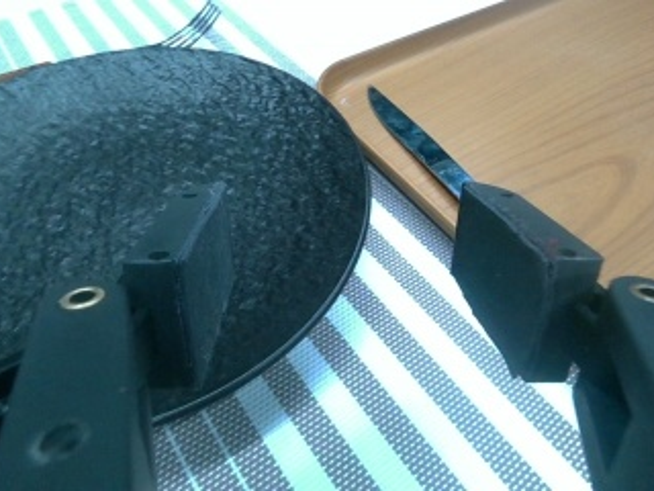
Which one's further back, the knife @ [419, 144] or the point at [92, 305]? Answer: It would be the knife @ [419, 144].
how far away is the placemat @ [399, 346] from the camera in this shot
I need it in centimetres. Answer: The placemat @ [399, 346] sits about 19.4 cm away.
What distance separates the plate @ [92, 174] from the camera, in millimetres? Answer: Roughly 236 mm.
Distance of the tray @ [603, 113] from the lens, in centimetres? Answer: The tray @ [603, 113] sits about 27.0 cm away.
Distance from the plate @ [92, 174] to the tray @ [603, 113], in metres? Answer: 0.299 m or so.
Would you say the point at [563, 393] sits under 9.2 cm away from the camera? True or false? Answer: false
